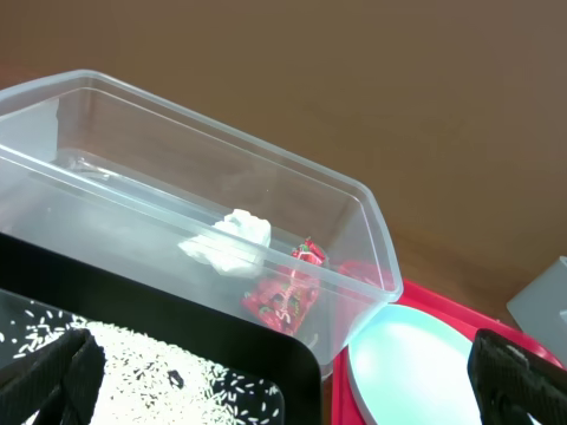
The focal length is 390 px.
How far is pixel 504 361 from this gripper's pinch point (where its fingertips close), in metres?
0.049

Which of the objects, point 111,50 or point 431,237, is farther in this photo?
point 431,237

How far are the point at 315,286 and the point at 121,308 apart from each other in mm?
137

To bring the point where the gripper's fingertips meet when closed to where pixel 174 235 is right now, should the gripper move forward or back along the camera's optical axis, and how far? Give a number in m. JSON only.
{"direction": "forward", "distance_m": 0.151}

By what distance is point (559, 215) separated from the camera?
0.628 meters

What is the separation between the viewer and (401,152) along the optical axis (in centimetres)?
59.1

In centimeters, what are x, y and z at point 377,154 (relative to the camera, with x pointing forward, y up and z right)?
(59.4, 9.1, 14.6)

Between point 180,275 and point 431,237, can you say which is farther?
point 431,237

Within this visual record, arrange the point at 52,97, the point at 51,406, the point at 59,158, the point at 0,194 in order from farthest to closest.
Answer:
the point at 59,158 > the point at 52,97 > the point at 0,194 > the point at 51,406

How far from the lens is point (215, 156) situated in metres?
0.406

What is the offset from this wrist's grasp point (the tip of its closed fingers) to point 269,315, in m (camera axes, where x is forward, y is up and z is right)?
(0.181, -0.040, -0.010)

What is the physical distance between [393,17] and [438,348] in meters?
0.416

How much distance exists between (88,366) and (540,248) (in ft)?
2.477

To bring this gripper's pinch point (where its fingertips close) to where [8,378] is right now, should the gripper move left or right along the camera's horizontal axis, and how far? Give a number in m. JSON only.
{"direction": "left", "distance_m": 0.049}

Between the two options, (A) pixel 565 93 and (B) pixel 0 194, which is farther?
(A) pixel 565 93

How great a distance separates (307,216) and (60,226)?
0.822 ft

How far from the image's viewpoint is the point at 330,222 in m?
0.431

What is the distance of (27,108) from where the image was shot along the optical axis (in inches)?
11.66

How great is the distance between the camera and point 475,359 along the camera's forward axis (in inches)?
3.65

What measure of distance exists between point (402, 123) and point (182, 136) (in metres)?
0.334

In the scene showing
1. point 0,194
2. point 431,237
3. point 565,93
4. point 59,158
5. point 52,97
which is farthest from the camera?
point 431,237

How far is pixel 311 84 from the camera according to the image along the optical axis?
0.551 m

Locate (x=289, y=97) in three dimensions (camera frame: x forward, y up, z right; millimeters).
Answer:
(561, 168, 10)

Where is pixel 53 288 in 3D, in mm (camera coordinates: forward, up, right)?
(263, -52, -158)

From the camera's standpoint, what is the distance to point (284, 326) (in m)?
0.280

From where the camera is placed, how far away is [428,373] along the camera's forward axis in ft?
1.187

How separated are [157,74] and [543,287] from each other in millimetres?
610
